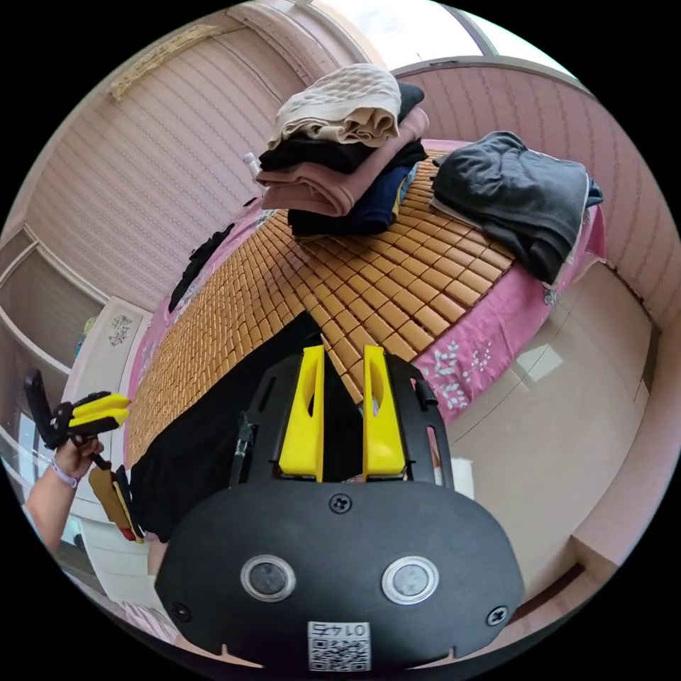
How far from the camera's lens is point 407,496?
44 millimetres

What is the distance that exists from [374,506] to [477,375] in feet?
0.727

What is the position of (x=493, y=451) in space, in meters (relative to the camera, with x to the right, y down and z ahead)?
(0.529, 0.362, 0.517)

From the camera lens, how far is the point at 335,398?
0.240 m

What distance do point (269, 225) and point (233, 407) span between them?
700mm

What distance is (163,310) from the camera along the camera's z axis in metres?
1.219

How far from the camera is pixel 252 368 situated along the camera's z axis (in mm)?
342

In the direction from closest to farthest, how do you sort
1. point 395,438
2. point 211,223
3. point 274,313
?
point 395,438 < point 274,313 < point 211,223

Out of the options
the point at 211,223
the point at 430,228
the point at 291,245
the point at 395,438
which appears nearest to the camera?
the point at 395,438

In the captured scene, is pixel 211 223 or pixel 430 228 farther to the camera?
pixel 211 223

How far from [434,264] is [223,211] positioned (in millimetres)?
1992

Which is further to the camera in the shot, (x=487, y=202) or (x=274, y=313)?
(x=274, y=313)

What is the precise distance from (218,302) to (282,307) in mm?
375

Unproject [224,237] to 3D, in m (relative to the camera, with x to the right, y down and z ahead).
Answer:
(-0.779, -0.728, 1.080)

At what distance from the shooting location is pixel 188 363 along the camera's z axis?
1.764ft

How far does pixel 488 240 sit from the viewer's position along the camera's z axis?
8.71 inches

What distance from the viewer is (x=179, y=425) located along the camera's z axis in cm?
40.5

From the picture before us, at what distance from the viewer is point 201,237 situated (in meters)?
1.427

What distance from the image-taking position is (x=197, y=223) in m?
1.322

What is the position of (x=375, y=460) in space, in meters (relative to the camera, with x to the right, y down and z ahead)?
(0.012, 0.038, 0.060)

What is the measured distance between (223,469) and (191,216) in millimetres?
2042

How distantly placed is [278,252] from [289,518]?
59.3 cm

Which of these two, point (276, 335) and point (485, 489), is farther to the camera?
point (485, 489)
